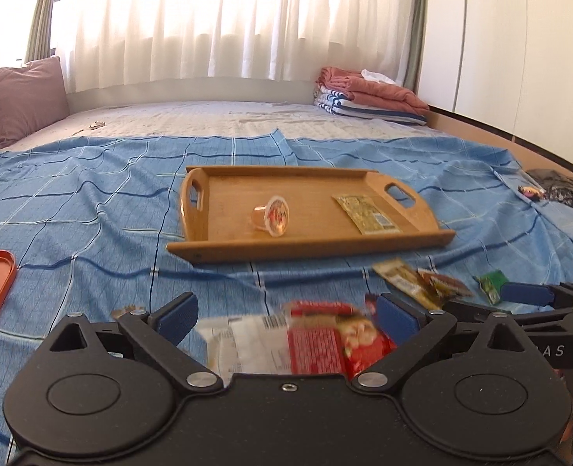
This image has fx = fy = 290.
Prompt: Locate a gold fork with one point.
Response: No gold fork in view, so I can't say.

Prompt: Is there a jelly cup in view? Yes or no?
Response: yes

Prompt: Say the depth of the wooden tray at [408, 238]. Answer in a sentence.
Response: The camera's distance to the wooden tray at [408, 238] comes out to 34.7 centimeters.

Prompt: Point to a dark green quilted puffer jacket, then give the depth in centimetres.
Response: I can't see the dark green quilted puffer jacket here.

Prompt: I want to know how far the surface at [393, 39] is from the surface at [432, 44]. Answer in a sentence.
Response: A straight line from the surface at [393, 39] to the surface at [432, 44] would be 30.5 centimeters long.

Prompt: Which has the lower depth value, the flat yellow packet at [367, 214] or the surface at [94, 73]? Answer in a sentence.
Response: Of the flat yellow packet at [367, 214] and the surface at [94, 73], the shallower in depth is the flat yellow packet at [367, 214].

Prompt: If you measured from the camera, would the surface at [345, 180] or the surface at [197, 42] be closer? Answer in a sentence.
Response: Between the surface at [345, 180] and the surface at [197, 42], the lens is nearest to the surface at [345, 180].

